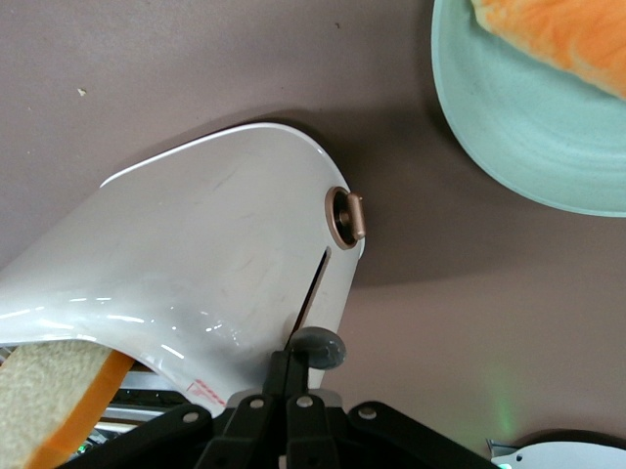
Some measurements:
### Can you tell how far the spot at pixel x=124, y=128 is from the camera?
That's 292 millimetres.

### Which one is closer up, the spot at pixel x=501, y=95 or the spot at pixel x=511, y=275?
It looks like the spot at pixel x=501, y=95 is nearer.

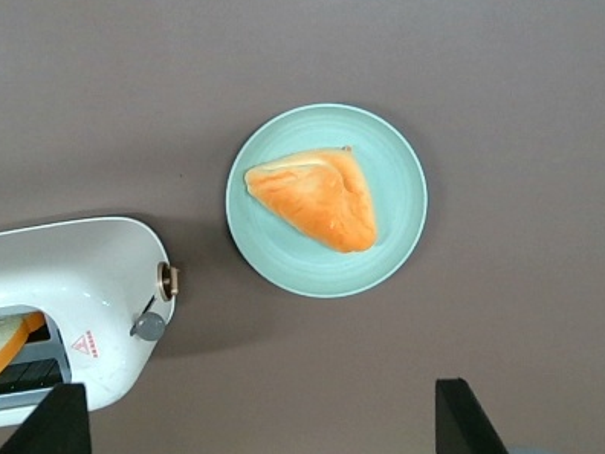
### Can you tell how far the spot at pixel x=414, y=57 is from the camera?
That's 566 millimetres.

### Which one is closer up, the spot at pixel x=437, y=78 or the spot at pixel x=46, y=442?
It looks like the spot at pixel x=46, y=442 is nearer.

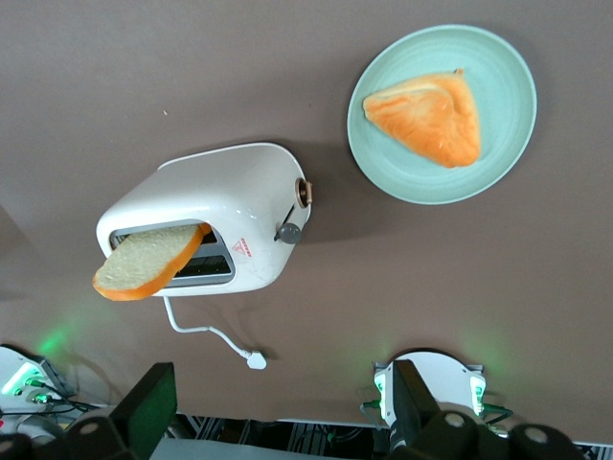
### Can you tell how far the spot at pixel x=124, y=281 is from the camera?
That's 369 millimetres.

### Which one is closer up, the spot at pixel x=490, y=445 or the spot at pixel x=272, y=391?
It looks like the spot at pixel x=490, y=445 is nearer.

